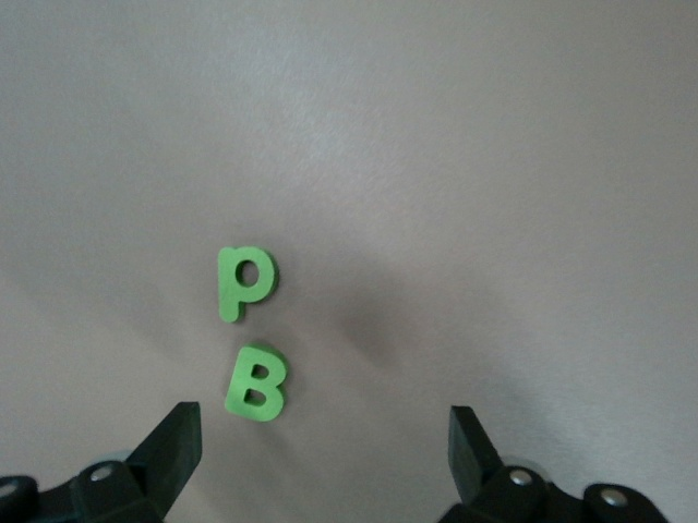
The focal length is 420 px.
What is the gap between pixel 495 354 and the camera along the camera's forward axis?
18.6 cm

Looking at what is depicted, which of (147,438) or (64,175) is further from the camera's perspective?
(64,175)

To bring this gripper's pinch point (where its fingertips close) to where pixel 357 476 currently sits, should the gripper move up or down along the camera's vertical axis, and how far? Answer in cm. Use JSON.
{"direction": "down", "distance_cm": 3.4}

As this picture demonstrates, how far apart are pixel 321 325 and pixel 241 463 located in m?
0.075

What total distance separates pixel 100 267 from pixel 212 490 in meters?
0.115

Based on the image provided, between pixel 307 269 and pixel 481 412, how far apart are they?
0.330ft

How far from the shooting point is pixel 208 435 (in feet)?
0.635

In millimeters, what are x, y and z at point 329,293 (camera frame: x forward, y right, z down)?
(187, -10, 12)

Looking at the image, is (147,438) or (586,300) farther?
(586,300)

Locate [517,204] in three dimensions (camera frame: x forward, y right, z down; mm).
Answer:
(182, 71, -27)

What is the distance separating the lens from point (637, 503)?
93mm

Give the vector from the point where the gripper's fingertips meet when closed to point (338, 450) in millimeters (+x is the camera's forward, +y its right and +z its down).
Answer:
(27, 4, 22)

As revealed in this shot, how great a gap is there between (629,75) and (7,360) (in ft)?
0.998

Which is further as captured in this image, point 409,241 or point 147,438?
point 409,241

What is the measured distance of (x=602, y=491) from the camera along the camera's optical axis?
0.098 m

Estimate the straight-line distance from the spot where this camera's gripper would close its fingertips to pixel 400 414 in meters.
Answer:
0.041

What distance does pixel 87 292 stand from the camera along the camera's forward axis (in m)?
0.191

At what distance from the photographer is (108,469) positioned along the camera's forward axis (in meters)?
0.106

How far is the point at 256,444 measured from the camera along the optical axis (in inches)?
7.59

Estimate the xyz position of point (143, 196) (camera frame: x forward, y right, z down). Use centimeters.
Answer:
(18.8, -9.3, -3.1)

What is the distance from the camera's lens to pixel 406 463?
19.1 cm

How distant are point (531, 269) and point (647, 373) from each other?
69mm

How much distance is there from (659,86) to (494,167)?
0.250ft

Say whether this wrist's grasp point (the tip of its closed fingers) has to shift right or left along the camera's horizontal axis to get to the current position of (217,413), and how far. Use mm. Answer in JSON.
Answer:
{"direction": "left", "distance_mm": 51}

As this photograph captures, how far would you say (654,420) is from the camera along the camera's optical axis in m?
0.186
